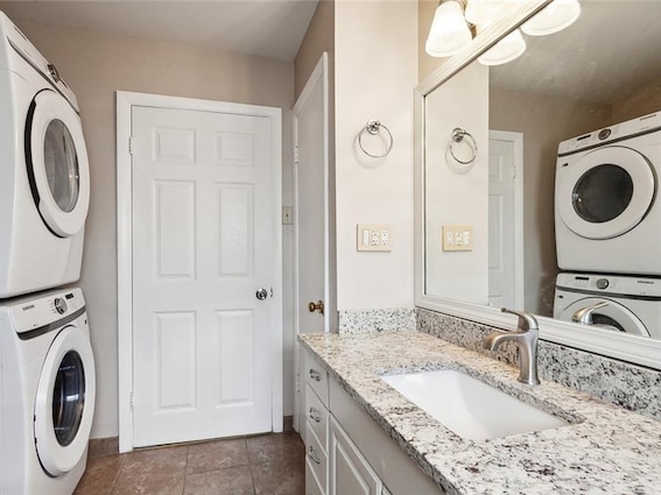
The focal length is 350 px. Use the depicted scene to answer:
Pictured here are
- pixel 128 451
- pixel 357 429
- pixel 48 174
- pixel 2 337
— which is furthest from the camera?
pixel 128 451

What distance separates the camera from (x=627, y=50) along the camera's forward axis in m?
0.90

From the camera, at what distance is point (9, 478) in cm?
112

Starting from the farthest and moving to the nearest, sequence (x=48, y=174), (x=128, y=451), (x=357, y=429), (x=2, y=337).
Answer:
(x=128, y=451) > (x=48, y=174) > (x=2, y=337) > (x=357, y=429)

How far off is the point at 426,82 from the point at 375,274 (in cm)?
87

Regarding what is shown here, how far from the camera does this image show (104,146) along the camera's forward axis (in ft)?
6.32

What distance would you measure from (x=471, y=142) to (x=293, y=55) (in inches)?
54.1

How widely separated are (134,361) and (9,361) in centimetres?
87

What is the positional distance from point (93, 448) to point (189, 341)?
75 cm

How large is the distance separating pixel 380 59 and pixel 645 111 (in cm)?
104

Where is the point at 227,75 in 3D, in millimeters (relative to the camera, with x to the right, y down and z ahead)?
(-645, -1078, 2142)

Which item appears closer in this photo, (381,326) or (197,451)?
(381,326)

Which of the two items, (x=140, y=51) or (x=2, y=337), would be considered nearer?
(x=2, y=337)

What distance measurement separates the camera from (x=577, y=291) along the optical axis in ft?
3.24

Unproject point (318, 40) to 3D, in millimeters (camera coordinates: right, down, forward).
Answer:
(-62, -1041, 1740)

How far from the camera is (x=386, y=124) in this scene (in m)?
1.59

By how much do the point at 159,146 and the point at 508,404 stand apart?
2093 mm

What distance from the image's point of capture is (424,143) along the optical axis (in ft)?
5.15

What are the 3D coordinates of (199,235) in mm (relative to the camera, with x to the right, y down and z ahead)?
(-796, -70, 2069)

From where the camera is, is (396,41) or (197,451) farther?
(197,451)

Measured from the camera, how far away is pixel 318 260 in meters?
1.73

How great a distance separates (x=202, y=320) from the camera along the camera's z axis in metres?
2.07

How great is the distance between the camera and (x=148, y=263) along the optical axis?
1986mm
